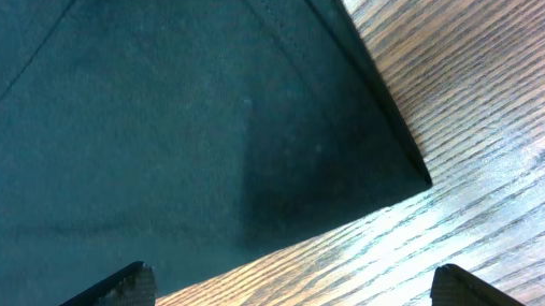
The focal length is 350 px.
distance from camera to the spot at pixel 303,84 (millimetres): 136
dist the spot at pixel 303,84 to the spot at pixel 203,84 (millimetres): 42
which farther the spot at pixel 61,194 or the spot at pixel 392,261: spot at pixel 61,194
camera range to the spot at pixel 173,42 (millimetres): 142
the spot at pixel 203,84 range from camera (millimetres): 146
the spot at pixel 464,224 depth value (millimetres): 143
the spot at pixel 210,286 camera distance (millimetres): 196
